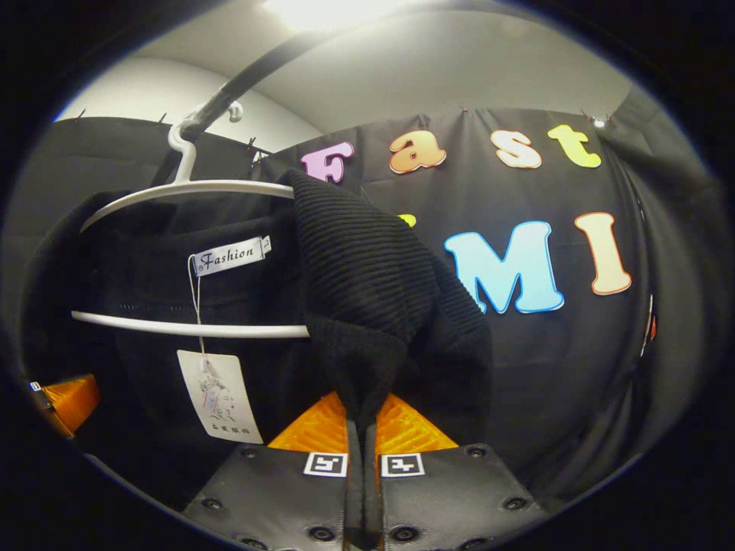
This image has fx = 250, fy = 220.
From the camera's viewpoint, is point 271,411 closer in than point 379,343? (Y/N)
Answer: N
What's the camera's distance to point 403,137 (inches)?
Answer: I'd estimate 34.2 inches.
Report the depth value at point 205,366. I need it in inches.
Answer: The camera is 4.8 inches from point 205,366.
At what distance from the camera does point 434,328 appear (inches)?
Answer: The camera is 4.5 inches from point 434,328.
